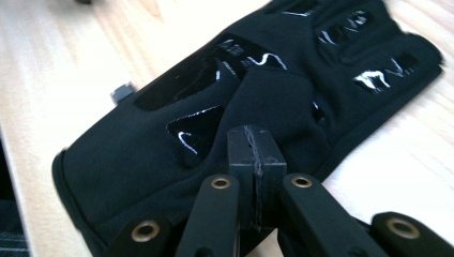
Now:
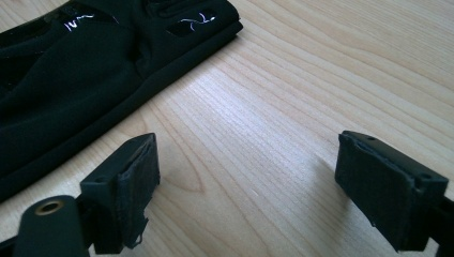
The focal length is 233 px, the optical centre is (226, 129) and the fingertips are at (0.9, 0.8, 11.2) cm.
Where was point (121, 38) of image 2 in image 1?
[302, 92]
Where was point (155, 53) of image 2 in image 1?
[344, 112]
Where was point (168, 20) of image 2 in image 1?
[354, 69]
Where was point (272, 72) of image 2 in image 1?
out of view
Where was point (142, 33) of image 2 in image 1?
[320, 82]
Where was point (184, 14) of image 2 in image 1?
[373, 60]
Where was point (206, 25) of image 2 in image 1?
[404, 79]
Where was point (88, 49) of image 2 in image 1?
[267, 103]
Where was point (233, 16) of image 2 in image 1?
[436, 61]
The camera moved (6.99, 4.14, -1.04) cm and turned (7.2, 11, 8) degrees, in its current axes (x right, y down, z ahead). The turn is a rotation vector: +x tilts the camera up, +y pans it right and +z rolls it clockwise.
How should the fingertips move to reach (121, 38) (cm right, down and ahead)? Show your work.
In image 1: (302, 92)
Lens distortion: small
Corrected for the turn = (302, 92) rotated by (-7.2, -11, -8) degrees = (251, 116)
Disparity in x = 251 - 121 = 130 px
Pixels from centre = 251 - 226 = 25 px
Depth = (focal length * move right - pixels from centre * move ahead) / disparity = (233 * 6.99 - 25 * (-1.04)) / 130 = (1628.67 - (-26)) / 130 = 1654.67 / 130 = 12.7 cm
Right of the camera = (x - centre x) * depth / focal length = (121 - 226) * 12.7 / 233 = -5.7 cm
Down from the camera = (y - centre y) * depth / focal length = (38 - 129) * 12.7 / 233 = -5.0 cm
Offset = (right, down, depth) - fingertips = (-5.7, -5.0, 12.7) - (0.9, 0.8, 11.2) = (-6.6, -5.8, 1.5) cm
Between the fingers? no
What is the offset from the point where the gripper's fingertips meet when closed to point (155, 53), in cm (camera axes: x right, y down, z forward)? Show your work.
In image 1: (344, 112)
Lens distortion: small
Corrected for the turn = (344, 112) rotated by (-7.2, -11, -8) degrees = (291, 129)
Disparity in x = 291 - 155 = 136 px
Pixels from centre = 291 - 226 = 65 px
Depth = (focal length * move right - pixels from centre * move ahead) / disparity = (233 * 6.99 - 65 * (-1.04)) / 136 = (1628.67 - (-67.6)) / 136 = 1696.27 / 136 = 12.5 cm
Right of the camera = (x - centre x) * depth / focal length = (155 - 226) * 12.5 / 233 = -3.8 cm
Down from the camera = (y - centre y) * depth / focal length = (53 - 129) * 12.5 / 233 = -4.1 cm
Offset = (right, down, depth) - fingertips = (-3.8, -4.1, 12.5) - (0.9, 0.8, 11.2) = (-4.7, -4.9, 1.3) cm
Between the fingers? no
